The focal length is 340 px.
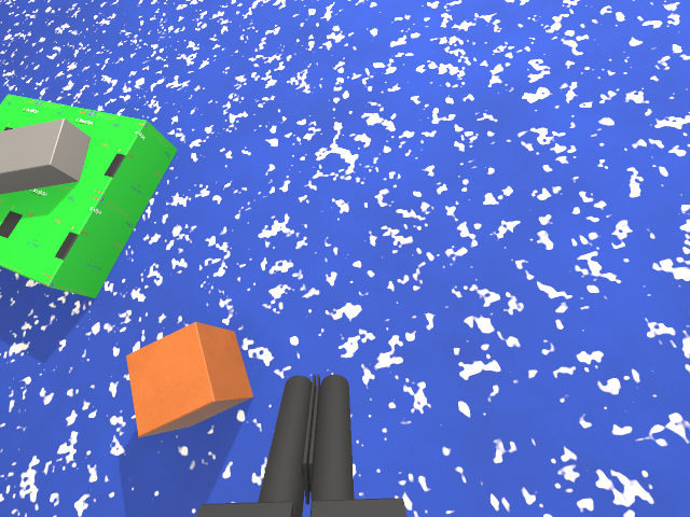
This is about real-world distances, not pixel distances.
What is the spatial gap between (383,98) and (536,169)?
11.0 cm

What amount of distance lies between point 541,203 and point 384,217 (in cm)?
8.7

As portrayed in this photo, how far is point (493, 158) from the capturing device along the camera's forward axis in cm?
20.3

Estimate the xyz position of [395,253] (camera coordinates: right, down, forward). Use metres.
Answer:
(0.029, -0.003, 0.196)

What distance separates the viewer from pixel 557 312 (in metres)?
0.169

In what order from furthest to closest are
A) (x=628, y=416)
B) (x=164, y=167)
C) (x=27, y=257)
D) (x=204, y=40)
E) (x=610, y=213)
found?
(x=204, y=40) > (x=164, y=167) > (x=27, y=257) > (x=610, y=213) > (x=628, y=416)

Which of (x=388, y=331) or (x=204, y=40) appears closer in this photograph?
(x=388, y=331)

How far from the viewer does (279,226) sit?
0.217 metres

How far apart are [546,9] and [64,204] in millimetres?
344

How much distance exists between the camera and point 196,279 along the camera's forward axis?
217 millimetres

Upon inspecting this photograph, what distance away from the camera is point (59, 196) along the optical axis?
0.720 feet

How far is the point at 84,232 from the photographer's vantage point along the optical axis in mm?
209

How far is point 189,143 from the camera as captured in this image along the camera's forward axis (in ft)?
0.845

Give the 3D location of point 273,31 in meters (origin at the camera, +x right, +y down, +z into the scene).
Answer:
(-0.059, -0.187, 0.280)

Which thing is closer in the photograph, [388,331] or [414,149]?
[388,331]

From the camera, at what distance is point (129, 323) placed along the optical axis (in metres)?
0.216

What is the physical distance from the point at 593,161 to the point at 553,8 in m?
0.122
